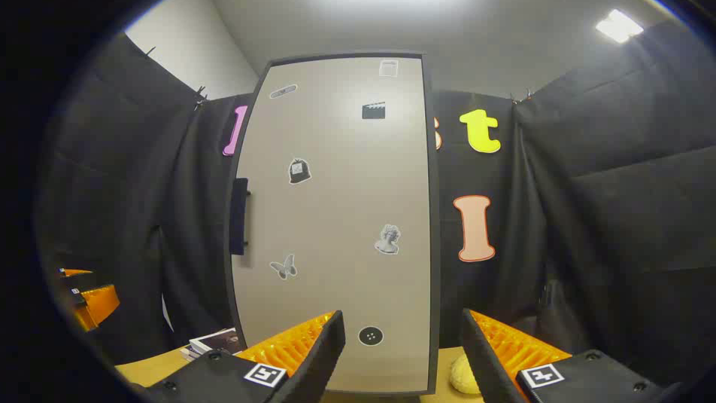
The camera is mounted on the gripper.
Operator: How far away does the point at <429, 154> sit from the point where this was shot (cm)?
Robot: 39.4 centimetres
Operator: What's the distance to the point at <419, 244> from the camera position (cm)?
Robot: 37.2 centimetres
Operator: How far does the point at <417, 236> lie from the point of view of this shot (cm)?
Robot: 37.4 centimetres
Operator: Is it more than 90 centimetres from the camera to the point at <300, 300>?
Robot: Nope
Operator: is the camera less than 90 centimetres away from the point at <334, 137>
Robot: Yep
